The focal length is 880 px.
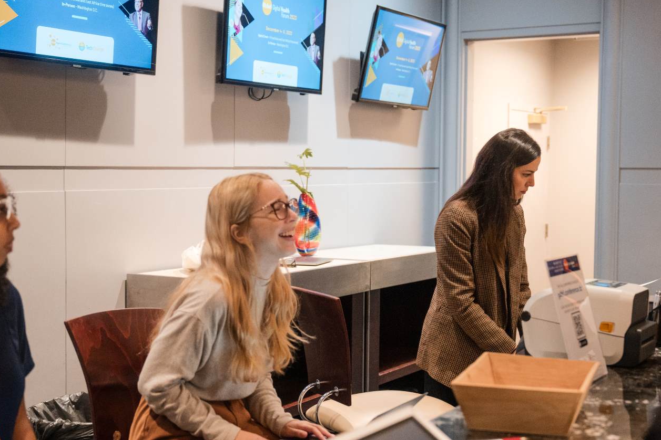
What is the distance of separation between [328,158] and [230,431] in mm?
2905

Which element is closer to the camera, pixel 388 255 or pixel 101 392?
pixel 101 392

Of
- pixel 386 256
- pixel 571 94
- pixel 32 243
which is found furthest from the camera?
pixel 571 94

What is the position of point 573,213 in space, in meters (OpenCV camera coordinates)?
(2.05, -0.05, 7.58)

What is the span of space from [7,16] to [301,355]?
6.54ft

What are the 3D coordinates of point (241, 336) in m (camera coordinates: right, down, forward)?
(-0.22, 0.29, 2.16)

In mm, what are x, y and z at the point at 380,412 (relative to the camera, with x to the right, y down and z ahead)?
(149, 571, 2629)

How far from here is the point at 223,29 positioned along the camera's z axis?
394 cm

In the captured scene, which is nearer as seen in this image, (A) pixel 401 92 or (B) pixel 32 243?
(B) pixel 32 243

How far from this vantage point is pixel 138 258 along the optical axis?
366cm

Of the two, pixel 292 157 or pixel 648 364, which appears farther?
pixel 292 157

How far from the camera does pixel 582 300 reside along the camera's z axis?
7.08ft

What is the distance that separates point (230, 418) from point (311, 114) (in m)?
2.72

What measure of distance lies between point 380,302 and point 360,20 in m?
1.62

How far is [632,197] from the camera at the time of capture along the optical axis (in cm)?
548

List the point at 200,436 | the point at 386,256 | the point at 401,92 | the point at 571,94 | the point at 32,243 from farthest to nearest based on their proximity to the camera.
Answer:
1. the point at 571,94
2. the point at 401,92
3. the point at 386,256
4. the point at 32,243
5. the point at 200,436

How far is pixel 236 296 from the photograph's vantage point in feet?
7.15

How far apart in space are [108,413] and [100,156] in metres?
1.42

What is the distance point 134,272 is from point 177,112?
2.42ft

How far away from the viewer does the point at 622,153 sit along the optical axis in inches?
216

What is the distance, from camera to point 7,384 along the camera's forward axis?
67.9 inches

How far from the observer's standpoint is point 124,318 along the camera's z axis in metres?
2.46

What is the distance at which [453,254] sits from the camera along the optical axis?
2781 millimetres
